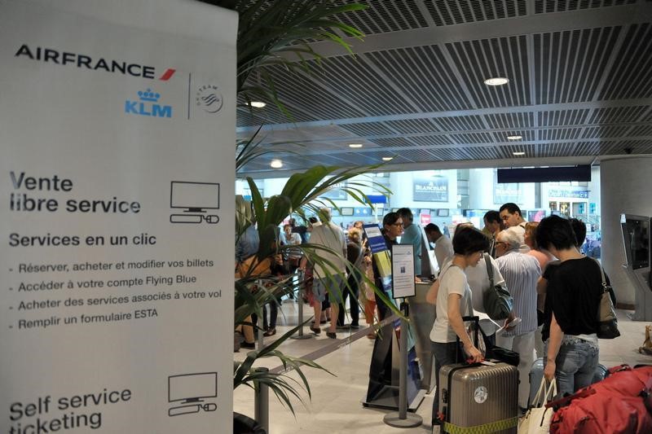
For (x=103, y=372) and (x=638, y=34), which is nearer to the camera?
(x=103, y=372)

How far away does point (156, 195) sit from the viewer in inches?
53.9

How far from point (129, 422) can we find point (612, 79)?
4.71 metres

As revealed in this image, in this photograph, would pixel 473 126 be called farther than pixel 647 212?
No

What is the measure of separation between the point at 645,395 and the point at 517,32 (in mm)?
2279

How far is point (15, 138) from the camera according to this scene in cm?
117

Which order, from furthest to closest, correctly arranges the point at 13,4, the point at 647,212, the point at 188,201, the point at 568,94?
1. the point at 647,212
2. the point at 568,94
3. the point at 188,201
4. the point at 13,4

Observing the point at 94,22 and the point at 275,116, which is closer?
the point at 94,22

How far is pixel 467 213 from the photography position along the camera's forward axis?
11219 millimetres

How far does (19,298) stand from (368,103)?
4724 mm

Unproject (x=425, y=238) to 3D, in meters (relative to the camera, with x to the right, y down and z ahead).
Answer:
(1.25, 0.27, 6.70)

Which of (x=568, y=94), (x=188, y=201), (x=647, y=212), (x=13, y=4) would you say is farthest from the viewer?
(x=647, y=212)

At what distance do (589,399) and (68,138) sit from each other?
218 cm

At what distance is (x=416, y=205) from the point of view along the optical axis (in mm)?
11414

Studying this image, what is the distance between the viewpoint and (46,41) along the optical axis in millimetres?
1224

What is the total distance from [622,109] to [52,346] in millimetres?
6173

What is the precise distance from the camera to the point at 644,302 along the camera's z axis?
7730mm

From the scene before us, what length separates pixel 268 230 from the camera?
1.71 m

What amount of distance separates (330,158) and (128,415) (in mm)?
8693

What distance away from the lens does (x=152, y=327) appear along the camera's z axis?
1353 mm

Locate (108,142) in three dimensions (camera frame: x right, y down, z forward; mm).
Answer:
(-534, -182, 1302)

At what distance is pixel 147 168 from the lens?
1356mm

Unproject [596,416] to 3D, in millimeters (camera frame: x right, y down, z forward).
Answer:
(1093, 808, 2143)
